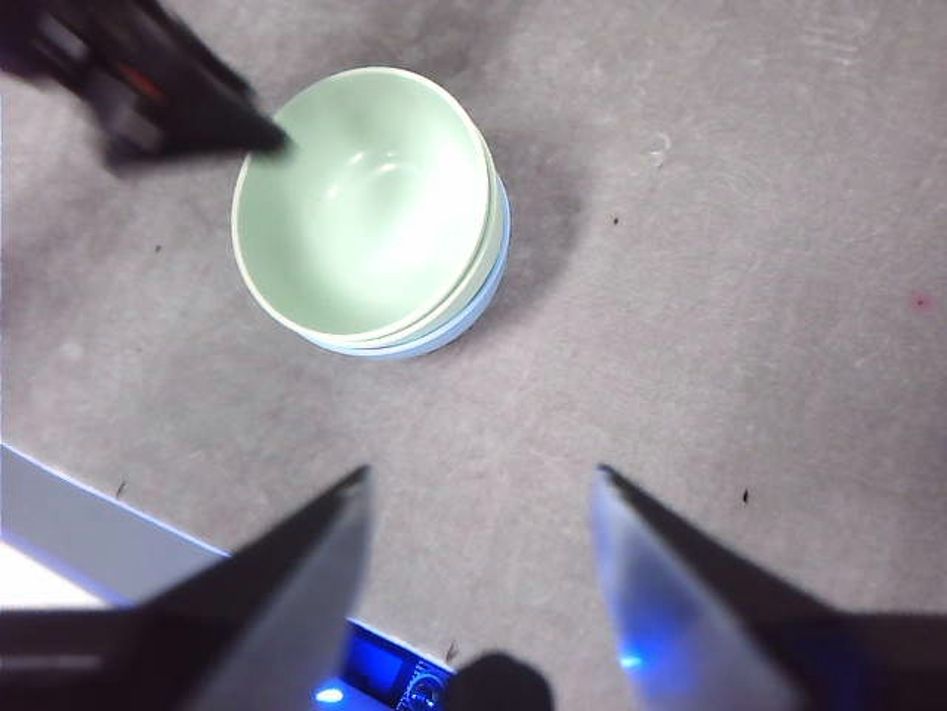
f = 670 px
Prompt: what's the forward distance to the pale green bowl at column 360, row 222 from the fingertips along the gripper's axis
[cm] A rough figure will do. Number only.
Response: 27

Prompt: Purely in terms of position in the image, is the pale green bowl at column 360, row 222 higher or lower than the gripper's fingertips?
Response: higher

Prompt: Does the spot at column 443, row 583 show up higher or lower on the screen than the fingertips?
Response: lower

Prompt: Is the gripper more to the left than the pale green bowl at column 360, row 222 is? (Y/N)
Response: N

